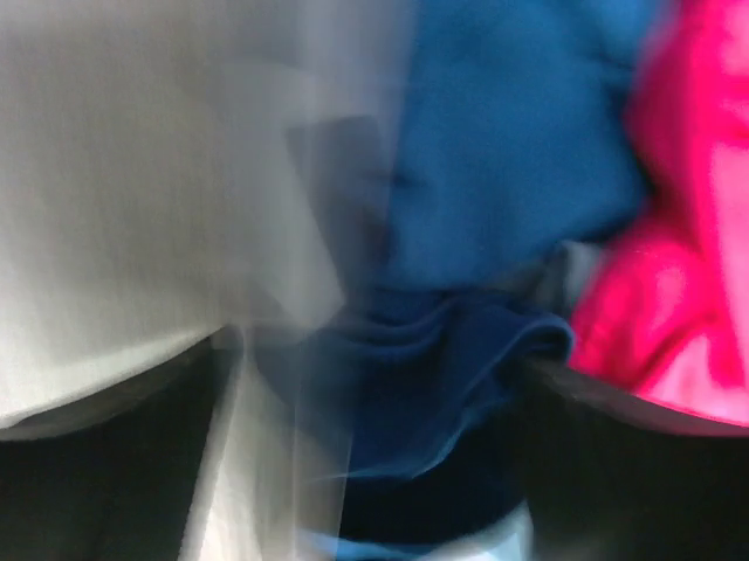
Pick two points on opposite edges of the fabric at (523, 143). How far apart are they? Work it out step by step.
True span: about 6.4 cm
Edge pixels: (401, 131), (633, 155)
Span in pixels = sqrt((633 - 401)^2 + (155 - 131)^2) = 233 px
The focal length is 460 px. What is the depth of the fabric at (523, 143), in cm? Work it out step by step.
Depth = focal length * true span / span in pixels = 460 * 6.4 / 233 = 12.6 cm
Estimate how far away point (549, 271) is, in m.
0.128
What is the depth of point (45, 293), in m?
0.122
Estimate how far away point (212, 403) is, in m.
0.131
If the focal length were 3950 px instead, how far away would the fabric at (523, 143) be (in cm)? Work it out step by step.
Depth = focal length * true span / span in pixels = 3950 * 6.4 / 233 = 108.5 cm
